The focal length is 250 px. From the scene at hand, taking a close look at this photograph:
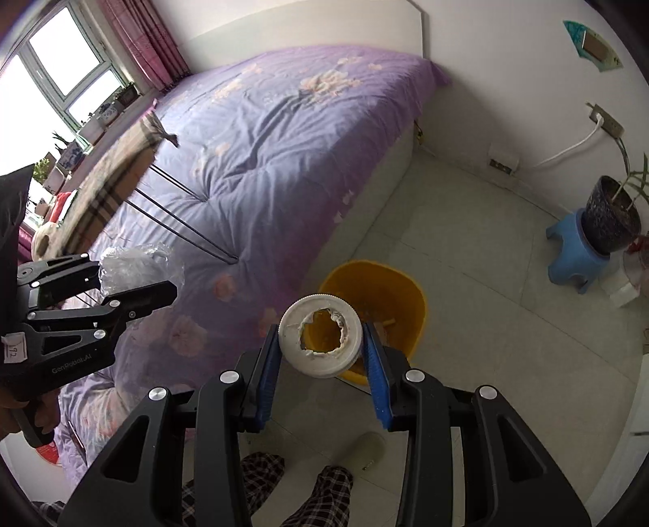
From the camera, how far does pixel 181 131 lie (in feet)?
2.73

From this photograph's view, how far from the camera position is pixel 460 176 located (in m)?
0.98

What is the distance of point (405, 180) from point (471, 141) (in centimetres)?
37.0

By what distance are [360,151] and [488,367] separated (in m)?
0.76

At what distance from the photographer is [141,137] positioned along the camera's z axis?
0.659ft

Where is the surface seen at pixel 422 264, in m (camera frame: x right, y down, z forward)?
(0.352, -0.009, 0.850)

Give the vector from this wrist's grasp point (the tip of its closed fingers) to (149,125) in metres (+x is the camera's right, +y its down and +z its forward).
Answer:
(-0.235, -0.227, 0.104)

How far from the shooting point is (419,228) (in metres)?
0.91

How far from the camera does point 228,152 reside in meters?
0.61

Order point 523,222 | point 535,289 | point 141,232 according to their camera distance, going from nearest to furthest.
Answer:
point 141,232 < point 535,289 < point 523,222

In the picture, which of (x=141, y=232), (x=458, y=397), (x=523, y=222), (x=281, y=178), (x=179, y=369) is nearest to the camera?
(x=458, y=397)

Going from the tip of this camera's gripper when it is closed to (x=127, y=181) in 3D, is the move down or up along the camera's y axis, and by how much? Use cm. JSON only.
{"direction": "up", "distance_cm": 12.4}

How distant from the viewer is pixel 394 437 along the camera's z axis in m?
0.62

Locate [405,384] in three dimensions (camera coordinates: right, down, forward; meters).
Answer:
(0.026, 0.038, 0.071)

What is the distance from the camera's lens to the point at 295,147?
50.7 cm

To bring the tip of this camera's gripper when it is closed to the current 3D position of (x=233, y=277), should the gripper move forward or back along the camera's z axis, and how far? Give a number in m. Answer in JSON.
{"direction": "forward", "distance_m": 0.298}

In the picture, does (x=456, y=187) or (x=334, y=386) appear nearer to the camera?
(x=334, y=386)

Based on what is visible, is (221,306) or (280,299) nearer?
(221,306)

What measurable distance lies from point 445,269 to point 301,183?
0.62 m

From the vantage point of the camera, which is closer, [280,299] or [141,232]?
[280,299]

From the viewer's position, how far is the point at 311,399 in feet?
2.40

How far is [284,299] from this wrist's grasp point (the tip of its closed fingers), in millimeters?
368

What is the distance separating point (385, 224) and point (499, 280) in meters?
0.50

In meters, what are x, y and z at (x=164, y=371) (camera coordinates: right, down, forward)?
(-0.298, 0.197, 0.367)

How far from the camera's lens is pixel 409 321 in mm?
547

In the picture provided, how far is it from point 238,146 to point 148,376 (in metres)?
0.61

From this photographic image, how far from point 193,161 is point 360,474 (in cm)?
113.2
